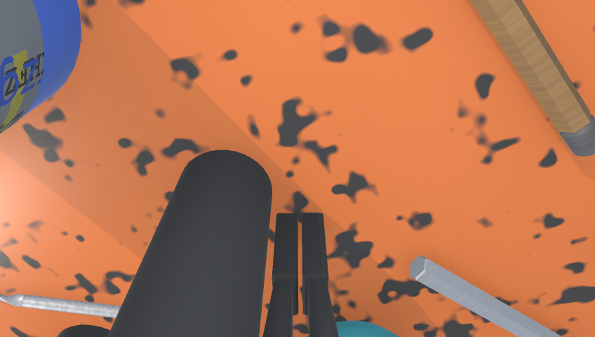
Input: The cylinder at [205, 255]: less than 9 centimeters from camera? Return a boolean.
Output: True
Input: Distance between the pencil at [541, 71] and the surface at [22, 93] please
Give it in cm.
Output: Around 9.6 centimeters
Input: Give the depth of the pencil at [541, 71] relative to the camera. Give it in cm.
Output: Around 8.4 centimeters
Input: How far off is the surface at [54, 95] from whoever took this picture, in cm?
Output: Around 9.4 centimeters
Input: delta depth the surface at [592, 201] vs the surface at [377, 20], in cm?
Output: Around 2.3 centimeters
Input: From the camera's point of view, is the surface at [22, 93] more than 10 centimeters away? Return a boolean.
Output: False
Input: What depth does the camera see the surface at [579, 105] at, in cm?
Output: Around 8.8 centimeters
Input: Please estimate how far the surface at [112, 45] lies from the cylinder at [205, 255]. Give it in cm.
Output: Around 5.0 centimeters
